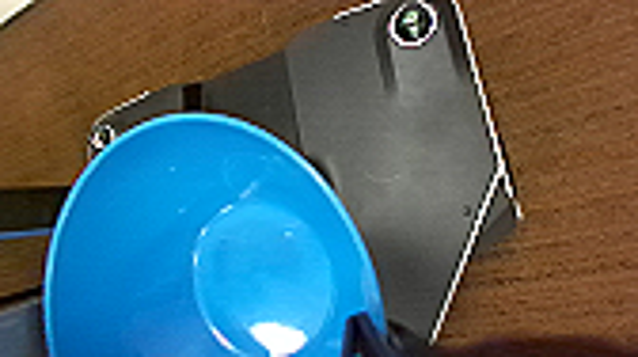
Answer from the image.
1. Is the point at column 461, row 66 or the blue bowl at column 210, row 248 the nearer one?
the blue bowl at column 210, row 248
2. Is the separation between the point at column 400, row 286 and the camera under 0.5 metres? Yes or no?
yes
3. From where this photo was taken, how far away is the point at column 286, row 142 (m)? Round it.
about 0.51 metres
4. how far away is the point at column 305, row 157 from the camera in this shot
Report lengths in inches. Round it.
about 18 inches
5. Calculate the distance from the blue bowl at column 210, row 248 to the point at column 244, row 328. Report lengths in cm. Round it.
about 5 centimetres
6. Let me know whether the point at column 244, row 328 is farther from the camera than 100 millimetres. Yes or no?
yes
